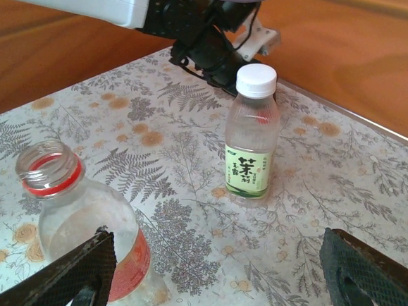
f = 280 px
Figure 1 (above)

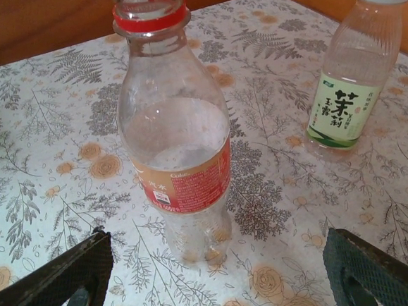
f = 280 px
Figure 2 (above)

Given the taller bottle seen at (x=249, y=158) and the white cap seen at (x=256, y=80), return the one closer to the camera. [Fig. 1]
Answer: white cap
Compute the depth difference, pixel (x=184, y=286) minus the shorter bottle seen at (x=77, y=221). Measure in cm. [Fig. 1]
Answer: 16.6
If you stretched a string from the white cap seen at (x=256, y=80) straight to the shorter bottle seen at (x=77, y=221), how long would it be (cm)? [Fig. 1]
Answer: 19.5
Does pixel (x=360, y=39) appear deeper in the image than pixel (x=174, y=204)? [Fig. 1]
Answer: Yep.
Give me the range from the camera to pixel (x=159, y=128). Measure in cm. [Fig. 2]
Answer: 13.4
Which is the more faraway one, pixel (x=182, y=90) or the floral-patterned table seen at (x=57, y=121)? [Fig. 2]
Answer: floral-patterned table seen at (x=57, y=121)
